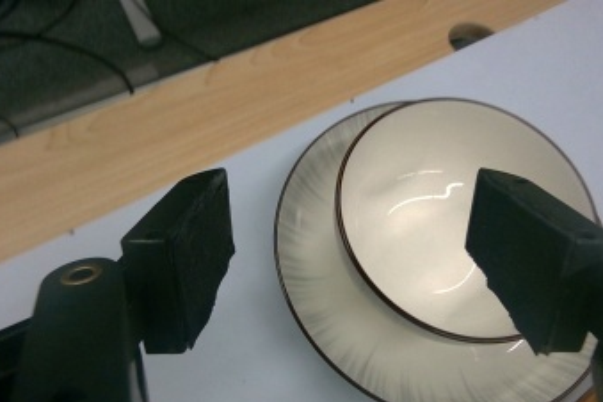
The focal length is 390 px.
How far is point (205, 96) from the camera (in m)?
0.294
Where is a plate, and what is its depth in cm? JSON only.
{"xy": [415, 157], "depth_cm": 24.5}
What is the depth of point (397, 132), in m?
0.240
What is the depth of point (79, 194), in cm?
25.4
